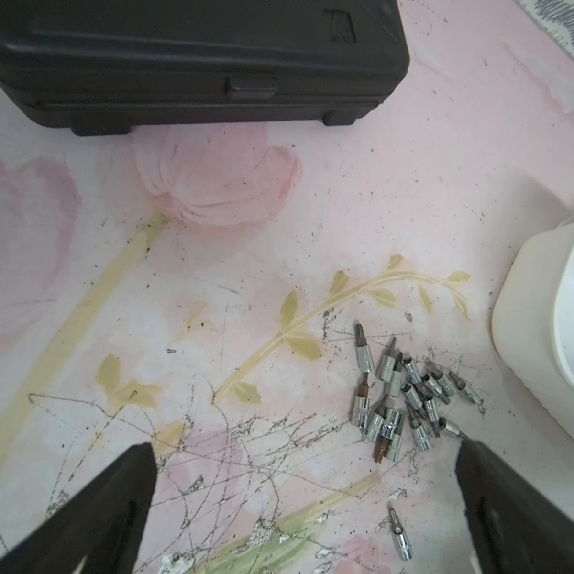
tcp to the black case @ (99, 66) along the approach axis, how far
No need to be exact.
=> ~106 mm
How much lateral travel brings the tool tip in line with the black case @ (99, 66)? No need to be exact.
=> left by 92 mm
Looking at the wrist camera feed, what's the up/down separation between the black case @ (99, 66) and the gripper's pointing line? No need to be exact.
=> up by 103 mm
